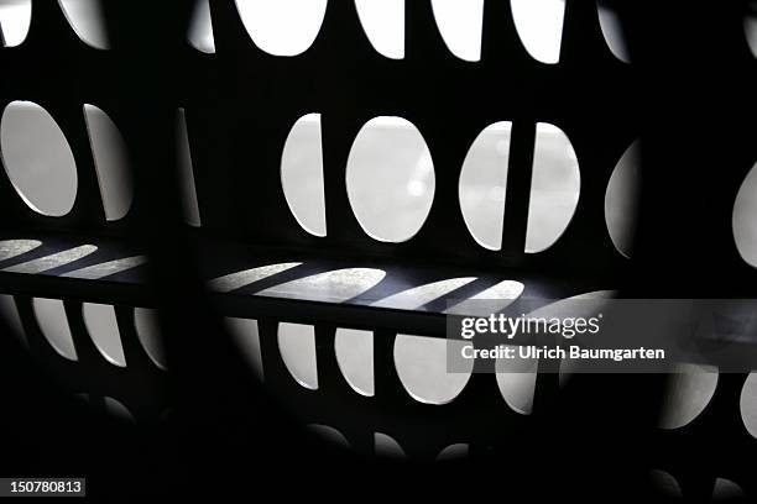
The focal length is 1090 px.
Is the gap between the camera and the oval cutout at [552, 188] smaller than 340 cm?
Yes.
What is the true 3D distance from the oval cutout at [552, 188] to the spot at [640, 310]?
About 78.1 cm.
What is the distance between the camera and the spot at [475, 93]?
About 106.7 cm.
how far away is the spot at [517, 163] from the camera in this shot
About 108.1 cm.
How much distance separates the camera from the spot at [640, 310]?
About 108.3 cm.
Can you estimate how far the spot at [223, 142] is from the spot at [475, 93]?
About 26.5 cm.
